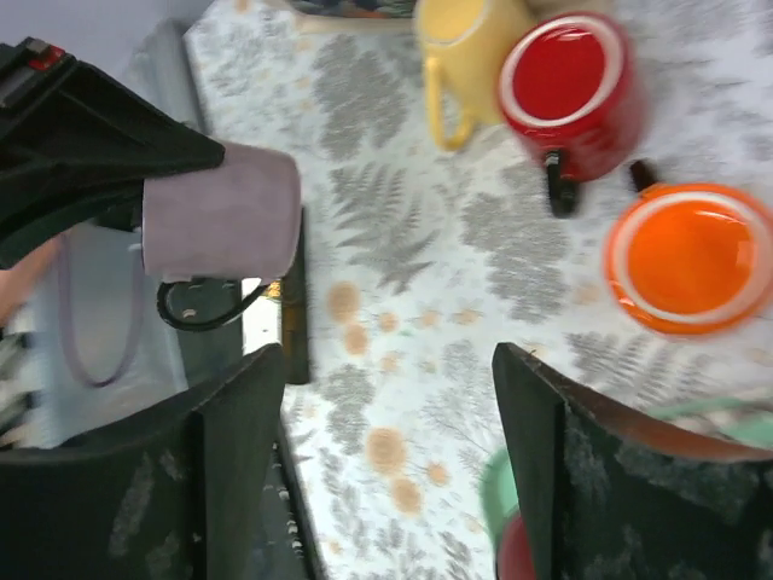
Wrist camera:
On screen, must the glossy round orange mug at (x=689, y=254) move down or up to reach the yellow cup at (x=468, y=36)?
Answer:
Up.
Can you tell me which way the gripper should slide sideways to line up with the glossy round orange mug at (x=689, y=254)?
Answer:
Right.
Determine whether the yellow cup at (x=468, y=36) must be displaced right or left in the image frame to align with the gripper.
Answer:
Left.
